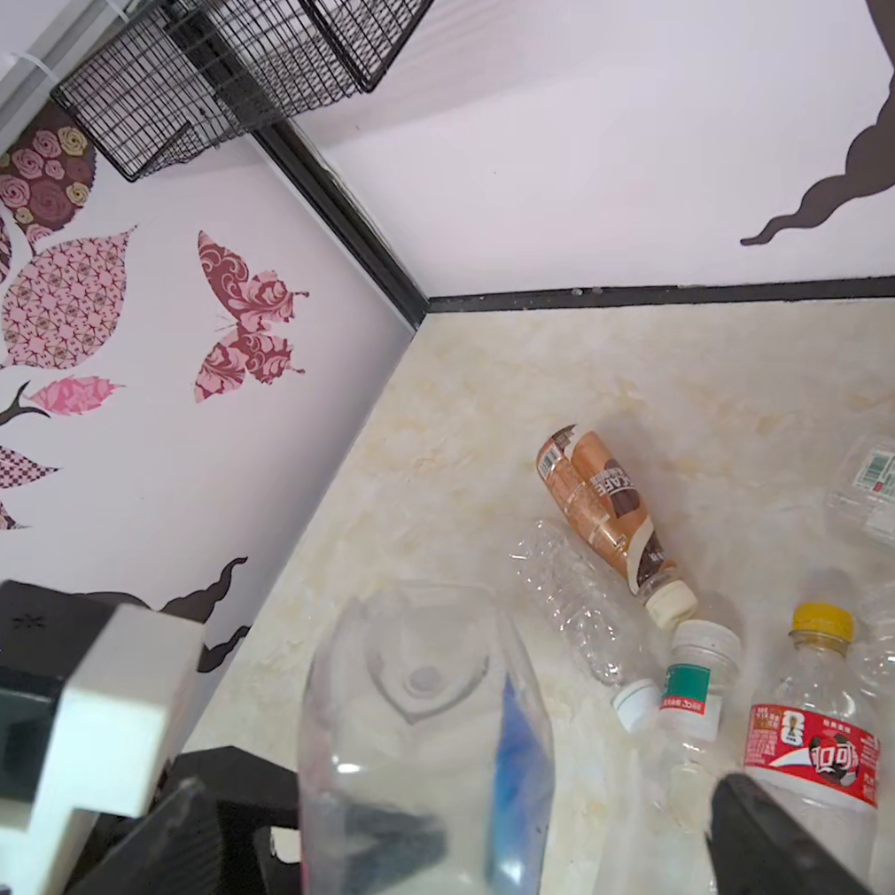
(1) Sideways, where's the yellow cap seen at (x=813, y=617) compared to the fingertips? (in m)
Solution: Right by 0.206 meters.
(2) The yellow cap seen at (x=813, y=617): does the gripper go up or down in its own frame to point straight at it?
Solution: Down.
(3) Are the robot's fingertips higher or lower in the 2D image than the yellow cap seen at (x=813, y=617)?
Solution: Lower.
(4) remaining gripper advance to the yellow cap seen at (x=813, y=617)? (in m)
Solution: 0.205 meters.
